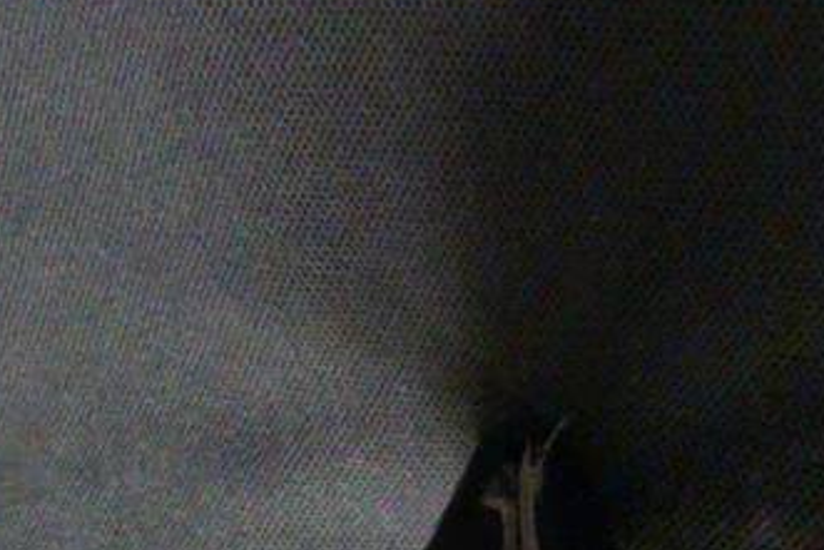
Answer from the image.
How far ahead of the fingertips is the black fabric seen at <337, 113>, measured along the gripper's pointing direction? -> 0.9 cm.
Is the black fabric seen at <337, 113> to the gripper's left or to its right? -> Left.
